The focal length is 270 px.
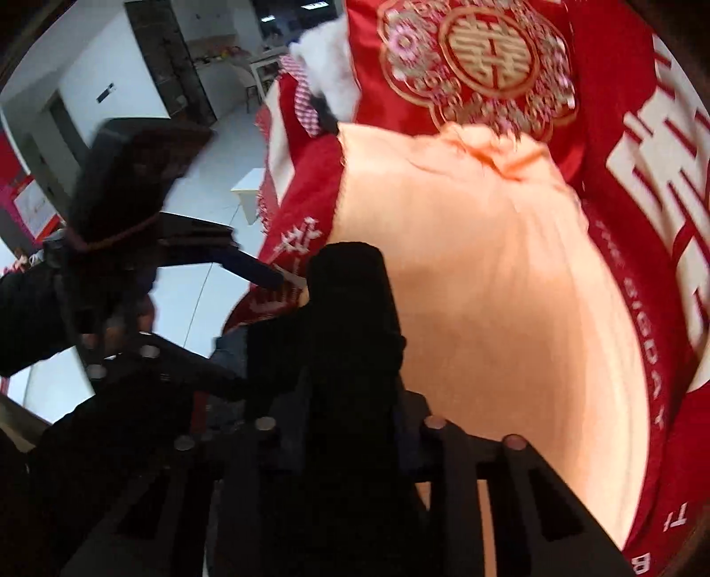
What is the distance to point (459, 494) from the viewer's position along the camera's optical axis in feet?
0.175

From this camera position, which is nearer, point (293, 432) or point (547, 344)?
point (293, 432)

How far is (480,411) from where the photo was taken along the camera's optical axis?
0.540 ft

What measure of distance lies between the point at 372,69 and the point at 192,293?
1.029 m

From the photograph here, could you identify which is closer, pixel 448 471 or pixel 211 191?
pixel 448 471

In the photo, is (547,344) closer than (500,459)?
No

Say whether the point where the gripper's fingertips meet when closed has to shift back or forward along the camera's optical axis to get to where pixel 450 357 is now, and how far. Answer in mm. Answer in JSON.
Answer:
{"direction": "forward", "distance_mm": 58}

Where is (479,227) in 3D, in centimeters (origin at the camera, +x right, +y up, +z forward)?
(13.0, 7.5, 24.5)

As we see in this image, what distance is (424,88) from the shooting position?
28.4 cm

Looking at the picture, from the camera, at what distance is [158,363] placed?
9.1 centimetres

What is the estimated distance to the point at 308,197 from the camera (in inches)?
12.59

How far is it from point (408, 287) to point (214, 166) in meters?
1.916

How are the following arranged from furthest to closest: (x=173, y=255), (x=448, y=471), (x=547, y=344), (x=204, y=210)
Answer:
(x=204, y=210) → (x=547, y=344) → (x=173, y=255) → (x=448, y=471)

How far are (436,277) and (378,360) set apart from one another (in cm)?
13.8

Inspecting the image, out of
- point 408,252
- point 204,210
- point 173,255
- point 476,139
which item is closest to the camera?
point 173,255

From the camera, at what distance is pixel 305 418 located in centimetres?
8.3

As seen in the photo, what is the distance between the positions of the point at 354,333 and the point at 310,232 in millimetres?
185

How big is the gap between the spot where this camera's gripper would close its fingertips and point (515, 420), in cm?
13.0

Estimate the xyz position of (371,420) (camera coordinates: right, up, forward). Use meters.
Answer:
(0.008, -0.042, 0.090)

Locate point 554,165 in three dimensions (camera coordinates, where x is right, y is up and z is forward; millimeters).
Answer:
(293, 194, 270)

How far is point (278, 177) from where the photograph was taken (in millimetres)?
465

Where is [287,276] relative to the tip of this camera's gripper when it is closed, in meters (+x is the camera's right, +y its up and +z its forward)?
(-0.053, 0.058, 0.094)

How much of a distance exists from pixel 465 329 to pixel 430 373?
0.046 m

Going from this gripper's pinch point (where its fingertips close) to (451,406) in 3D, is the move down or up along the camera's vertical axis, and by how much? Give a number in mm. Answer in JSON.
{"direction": "down", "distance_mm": 36}

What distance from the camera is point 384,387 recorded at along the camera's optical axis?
0.320 feet

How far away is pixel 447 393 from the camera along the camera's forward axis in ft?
0.574

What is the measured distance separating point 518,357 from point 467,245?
0.114 m
